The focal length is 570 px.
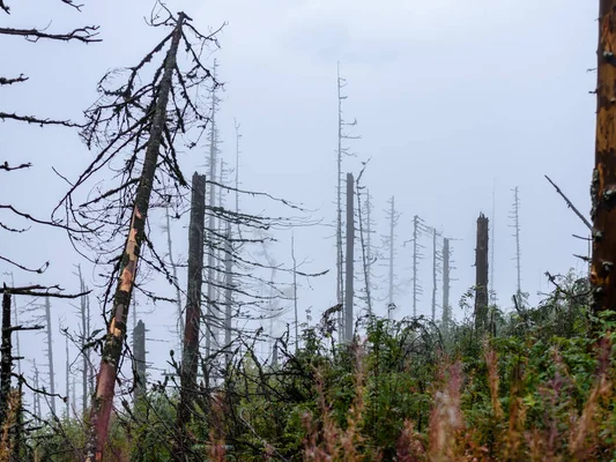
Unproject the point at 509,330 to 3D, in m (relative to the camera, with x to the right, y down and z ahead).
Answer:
(3.73, 1.86, 10.60)

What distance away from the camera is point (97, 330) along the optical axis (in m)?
6.42

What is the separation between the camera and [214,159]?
4924 cm

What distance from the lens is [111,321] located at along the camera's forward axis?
6391 millimetres

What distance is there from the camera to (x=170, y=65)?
726cm

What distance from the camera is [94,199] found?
737 cm

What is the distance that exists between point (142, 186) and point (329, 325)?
280cm

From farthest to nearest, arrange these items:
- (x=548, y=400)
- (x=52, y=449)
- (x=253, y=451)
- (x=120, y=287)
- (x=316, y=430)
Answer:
1. (x=52, y=449)
2. (x=120, y=287)
3. (x=253, y=451)
4. (x=316, y=430)
5. (x=548, y=400)

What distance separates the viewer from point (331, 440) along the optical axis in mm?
2256

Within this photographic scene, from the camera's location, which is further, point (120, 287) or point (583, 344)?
point (120, 287)

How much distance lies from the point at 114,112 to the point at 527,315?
6.63 m

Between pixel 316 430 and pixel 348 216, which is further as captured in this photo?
pixel 348 216

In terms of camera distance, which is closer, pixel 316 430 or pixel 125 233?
pixel 316 430

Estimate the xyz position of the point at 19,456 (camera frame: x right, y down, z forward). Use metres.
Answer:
(-3.37, 2.64, 6.78)

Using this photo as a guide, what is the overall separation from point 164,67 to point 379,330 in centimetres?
430

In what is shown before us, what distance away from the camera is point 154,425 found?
289 inches

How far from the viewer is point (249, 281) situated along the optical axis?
237 feet

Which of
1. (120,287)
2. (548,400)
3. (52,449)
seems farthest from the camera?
(52,449)

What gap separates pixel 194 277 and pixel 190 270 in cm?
53

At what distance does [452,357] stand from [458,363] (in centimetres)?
401

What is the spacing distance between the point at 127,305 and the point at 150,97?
284 centimetres

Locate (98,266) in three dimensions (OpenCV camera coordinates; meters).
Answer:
(-2.94, 0.50, 8.13)

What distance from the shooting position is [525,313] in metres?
8.78
